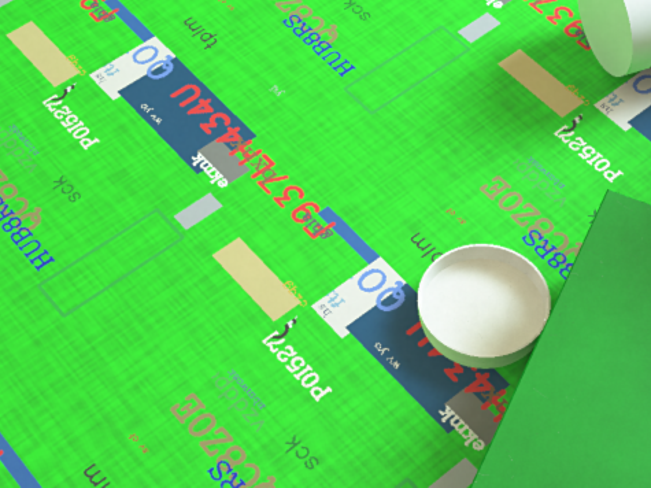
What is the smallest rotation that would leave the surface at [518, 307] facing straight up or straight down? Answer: Around 0°.
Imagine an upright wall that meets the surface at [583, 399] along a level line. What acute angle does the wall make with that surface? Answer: Around 90°.
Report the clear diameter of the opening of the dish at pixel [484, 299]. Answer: Around 0.06m.
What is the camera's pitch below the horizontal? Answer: Around 56°.
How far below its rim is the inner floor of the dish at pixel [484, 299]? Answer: Around 0.01m.
